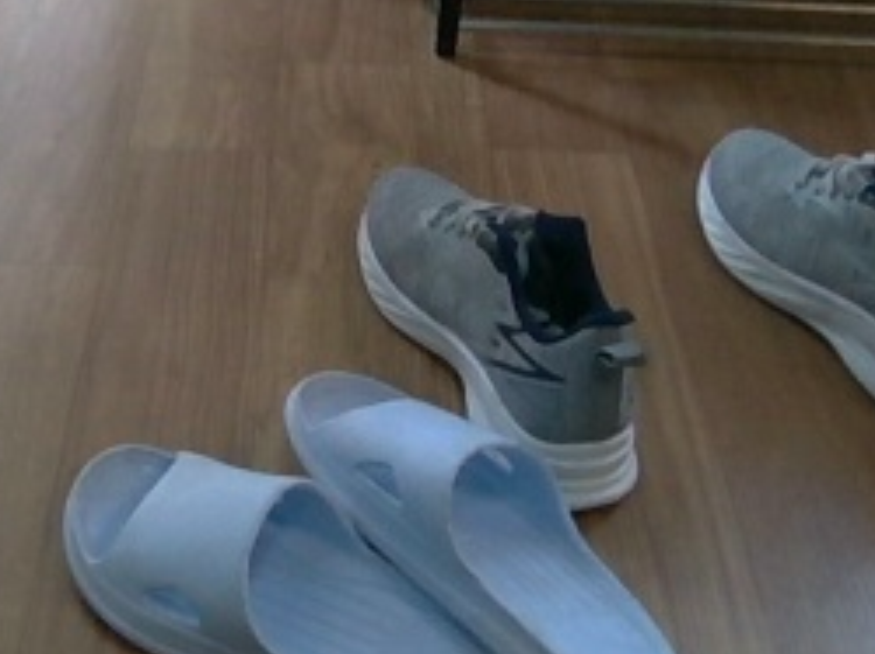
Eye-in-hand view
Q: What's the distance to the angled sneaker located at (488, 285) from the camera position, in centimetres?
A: 78.0 centimetres.
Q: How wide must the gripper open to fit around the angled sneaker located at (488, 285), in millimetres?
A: 97 millimetres.
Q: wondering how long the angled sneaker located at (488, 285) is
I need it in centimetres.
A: 22.1 centimetres.
